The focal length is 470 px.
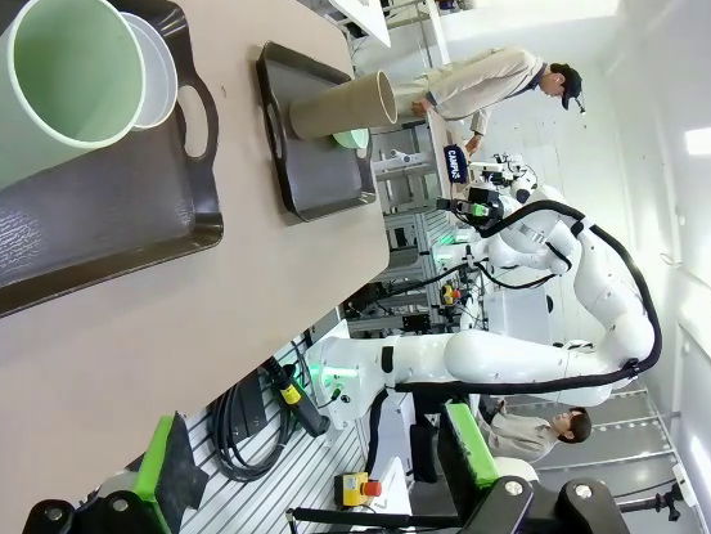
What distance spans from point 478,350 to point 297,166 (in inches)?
19.73

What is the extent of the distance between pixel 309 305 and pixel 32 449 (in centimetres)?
49.0

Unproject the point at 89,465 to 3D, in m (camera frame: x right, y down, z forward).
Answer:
(-0.220, 0.163, 0.318)

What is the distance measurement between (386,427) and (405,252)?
181.3 cm

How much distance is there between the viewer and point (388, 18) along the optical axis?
375.1cm

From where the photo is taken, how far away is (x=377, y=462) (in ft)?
3.890

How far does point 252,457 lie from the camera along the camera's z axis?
75.2 centimetres

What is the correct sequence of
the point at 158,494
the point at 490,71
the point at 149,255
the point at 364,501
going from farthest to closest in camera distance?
the point at 490,71 > the point at 364,501 > the point at 149,255 > the point at 158,494

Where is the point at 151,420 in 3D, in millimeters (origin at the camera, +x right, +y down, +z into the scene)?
(-192, 143, 393)

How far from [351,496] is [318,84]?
90.2 centimetres

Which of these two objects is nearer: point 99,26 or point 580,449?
point 99,26

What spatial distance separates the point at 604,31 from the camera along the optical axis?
3.484 meters

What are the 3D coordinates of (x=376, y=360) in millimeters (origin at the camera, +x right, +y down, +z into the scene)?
(44, 201, 986)

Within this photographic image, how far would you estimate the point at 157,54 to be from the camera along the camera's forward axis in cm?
38.5

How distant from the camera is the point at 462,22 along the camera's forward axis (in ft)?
12.044

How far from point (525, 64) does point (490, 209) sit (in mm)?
1560

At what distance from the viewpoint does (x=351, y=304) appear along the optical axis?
2737mm

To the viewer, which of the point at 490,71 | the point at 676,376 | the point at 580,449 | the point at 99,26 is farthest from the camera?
the point at 580,449

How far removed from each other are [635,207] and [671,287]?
1060 mm

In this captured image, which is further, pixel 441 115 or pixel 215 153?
pixel 441 115

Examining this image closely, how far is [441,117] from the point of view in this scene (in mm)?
2518

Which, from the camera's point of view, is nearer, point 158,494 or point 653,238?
point 158,494

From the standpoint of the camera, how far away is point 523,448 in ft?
8.761
